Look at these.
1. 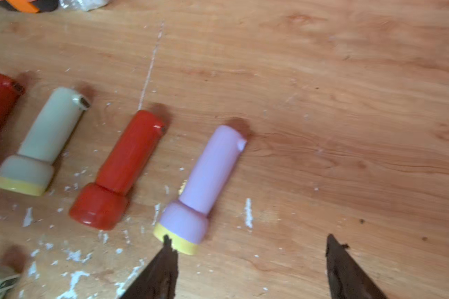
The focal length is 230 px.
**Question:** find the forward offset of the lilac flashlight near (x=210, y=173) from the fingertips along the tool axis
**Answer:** 13.2 cm

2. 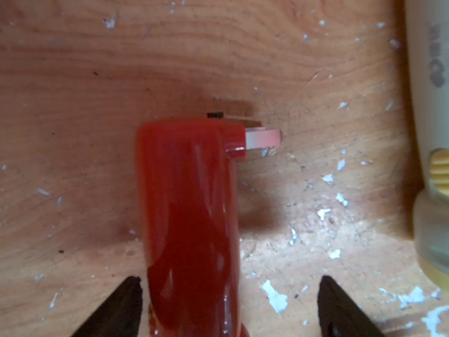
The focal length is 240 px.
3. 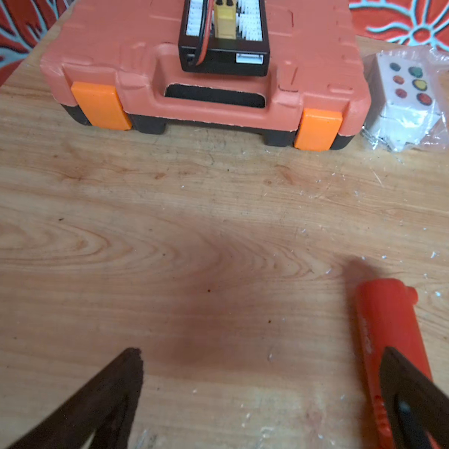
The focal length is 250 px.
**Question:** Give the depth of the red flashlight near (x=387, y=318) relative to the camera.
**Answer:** 16.1 cm

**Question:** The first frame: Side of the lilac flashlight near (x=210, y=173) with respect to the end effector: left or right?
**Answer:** left

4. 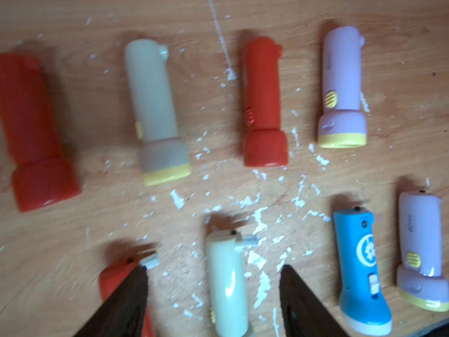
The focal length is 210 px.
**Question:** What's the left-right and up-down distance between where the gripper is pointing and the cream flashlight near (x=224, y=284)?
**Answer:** right 1.2 cm, then down 10.8 cm

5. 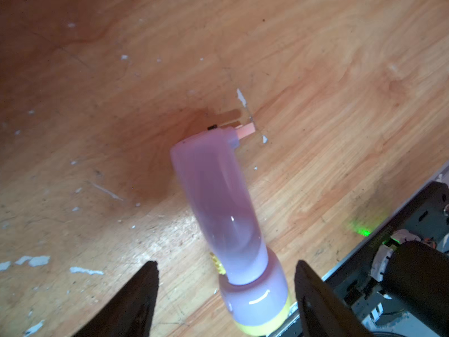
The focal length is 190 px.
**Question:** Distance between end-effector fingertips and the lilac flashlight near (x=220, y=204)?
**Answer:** 3.0 cm

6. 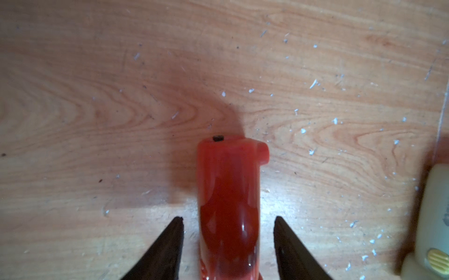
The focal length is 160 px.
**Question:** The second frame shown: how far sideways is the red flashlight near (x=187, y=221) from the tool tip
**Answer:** left 1.3 cm

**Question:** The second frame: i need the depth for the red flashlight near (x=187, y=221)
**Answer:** 7.7 cm

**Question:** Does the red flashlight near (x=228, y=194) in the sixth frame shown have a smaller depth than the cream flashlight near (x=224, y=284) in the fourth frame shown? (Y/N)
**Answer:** Y

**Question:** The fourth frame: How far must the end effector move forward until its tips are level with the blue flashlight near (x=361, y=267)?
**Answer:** 9.1 cm

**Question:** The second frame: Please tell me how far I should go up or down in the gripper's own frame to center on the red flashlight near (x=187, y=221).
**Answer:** up 3.4 cm

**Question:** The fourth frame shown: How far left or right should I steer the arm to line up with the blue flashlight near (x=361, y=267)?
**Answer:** right 16.1 cm

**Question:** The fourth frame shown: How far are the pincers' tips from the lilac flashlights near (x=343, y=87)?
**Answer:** 22.6 cm

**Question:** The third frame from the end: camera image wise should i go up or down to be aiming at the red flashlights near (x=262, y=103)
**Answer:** up

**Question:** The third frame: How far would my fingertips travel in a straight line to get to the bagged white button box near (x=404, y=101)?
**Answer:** 25.3 cm

